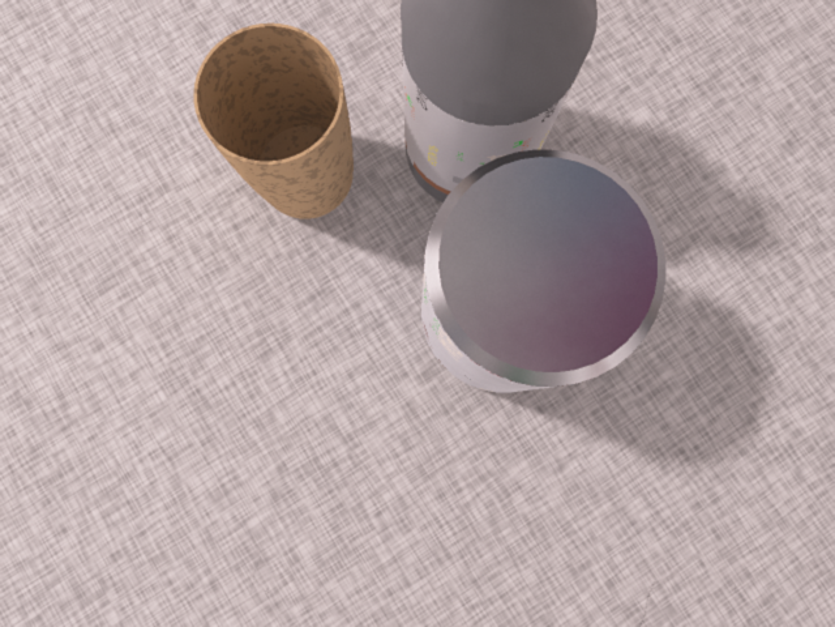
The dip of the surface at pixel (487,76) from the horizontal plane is 60 degrees.
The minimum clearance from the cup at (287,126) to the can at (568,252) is 50mm.
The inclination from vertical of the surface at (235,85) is 2 degrees.
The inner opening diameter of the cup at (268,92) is 50mm.
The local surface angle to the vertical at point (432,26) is 30 degrees.
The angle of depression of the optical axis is 82 degrees.
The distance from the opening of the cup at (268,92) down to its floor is 78mm.
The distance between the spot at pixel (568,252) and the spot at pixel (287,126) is 170mm.
